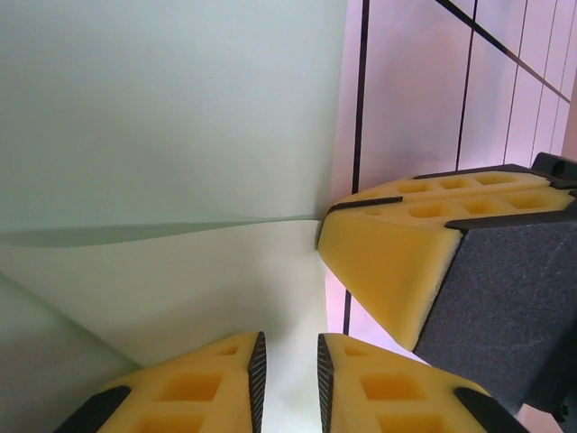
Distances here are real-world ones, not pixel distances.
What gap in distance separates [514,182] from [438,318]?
51mm

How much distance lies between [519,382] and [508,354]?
0.010 m

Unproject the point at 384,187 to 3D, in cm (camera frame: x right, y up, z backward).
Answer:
(3.3, 1.1, -12.2)

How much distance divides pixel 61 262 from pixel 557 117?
50.8cm

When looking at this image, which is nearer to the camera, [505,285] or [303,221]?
[505,285]

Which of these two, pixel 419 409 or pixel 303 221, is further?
pixel 303 221

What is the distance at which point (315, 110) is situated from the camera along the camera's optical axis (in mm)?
104

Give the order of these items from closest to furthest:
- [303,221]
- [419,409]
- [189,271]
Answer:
[419,409]
[189,271]
[303,221]

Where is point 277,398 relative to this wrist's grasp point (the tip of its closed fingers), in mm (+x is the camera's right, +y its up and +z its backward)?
(-4, -23, -19)

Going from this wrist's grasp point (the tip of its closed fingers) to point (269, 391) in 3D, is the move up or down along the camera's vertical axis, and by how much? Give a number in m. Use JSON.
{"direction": "down", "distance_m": 0.019}

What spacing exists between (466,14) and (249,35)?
0.470ft

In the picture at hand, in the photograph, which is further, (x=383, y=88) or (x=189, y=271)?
(x=383, y=88)

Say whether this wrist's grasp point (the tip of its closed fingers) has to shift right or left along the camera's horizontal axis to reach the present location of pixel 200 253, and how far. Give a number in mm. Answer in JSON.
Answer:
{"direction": "left", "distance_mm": 22}

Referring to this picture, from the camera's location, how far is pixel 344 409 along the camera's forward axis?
62 mm

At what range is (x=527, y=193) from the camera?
97 mm

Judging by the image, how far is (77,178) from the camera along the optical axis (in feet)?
0.204

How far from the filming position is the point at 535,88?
0.992ft

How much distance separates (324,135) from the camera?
109 millimetres

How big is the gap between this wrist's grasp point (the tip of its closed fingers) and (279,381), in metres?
0.025

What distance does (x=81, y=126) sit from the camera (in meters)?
0.061

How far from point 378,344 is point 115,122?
0.458 ft

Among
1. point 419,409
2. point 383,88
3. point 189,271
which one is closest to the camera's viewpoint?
point 419,409

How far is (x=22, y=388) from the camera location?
0.061m

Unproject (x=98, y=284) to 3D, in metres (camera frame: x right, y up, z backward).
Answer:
(-0.036, -0.013, -0.067)

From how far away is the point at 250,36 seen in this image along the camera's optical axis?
0.273 ft

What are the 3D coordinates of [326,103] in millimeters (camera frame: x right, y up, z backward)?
(12, 35, -107)

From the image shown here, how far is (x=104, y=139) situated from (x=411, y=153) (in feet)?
0.409
